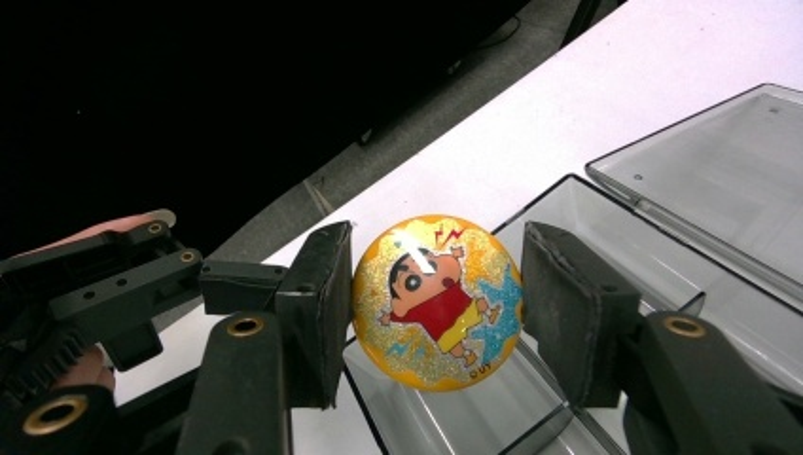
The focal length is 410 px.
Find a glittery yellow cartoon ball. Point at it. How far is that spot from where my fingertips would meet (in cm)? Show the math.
Where the fingertips would meet: pixel (433, 251), depth ≈ 11.2 cm
Glittery yellow cartoon ball: pixel (436, 292), depth ≈ 9.0 cm
Forward = object depth − fingertip depth = 9.0 − 11.2 = -2.2 cm
Right of the fingertips ≈ -0.1 cm
Down from the fingertips ≈ 0.8 cm
Straight-line distance = √(forward² + right² + down²) = √((-2.2)² + (-0.1)² + 0.8²) = 2.3 cm
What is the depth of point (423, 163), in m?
0.281
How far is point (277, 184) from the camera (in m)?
1.291
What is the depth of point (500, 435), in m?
0.160
